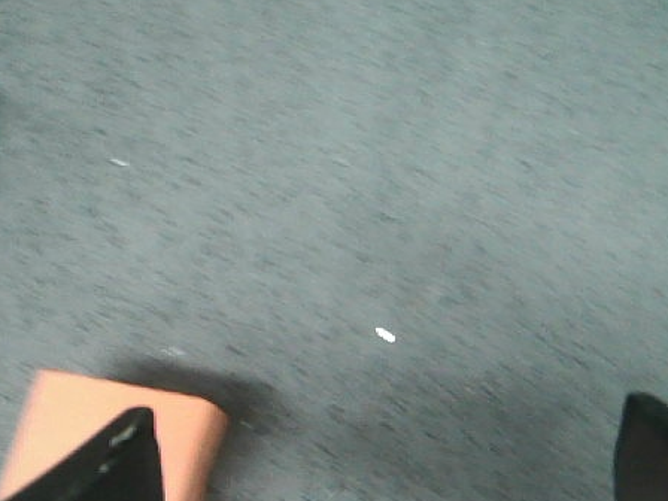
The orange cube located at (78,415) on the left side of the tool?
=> yes
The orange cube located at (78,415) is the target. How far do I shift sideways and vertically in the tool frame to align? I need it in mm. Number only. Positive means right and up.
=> (-108, -67)
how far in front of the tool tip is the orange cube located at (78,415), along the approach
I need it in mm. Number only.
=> 116
